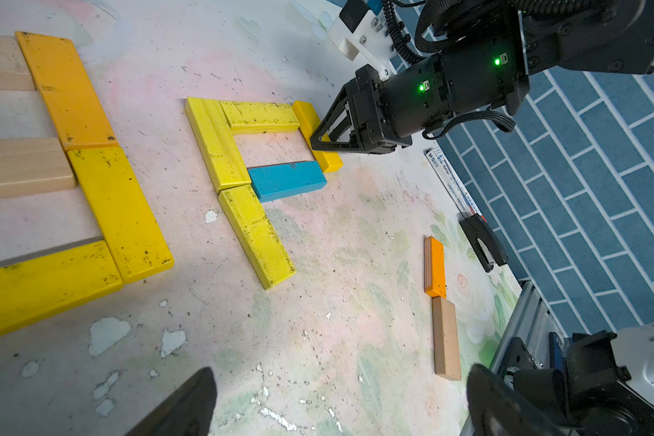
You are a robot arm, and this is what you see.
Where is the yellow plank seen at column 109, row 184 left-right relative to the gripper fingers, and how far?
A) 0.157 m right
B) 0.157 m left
B
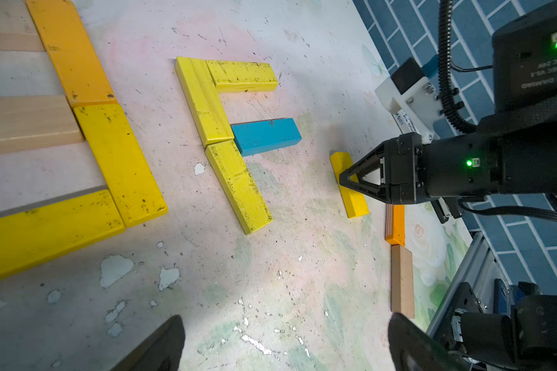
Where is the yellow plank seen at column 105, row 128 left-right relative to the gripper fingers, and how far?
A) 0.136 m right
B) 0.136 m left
B
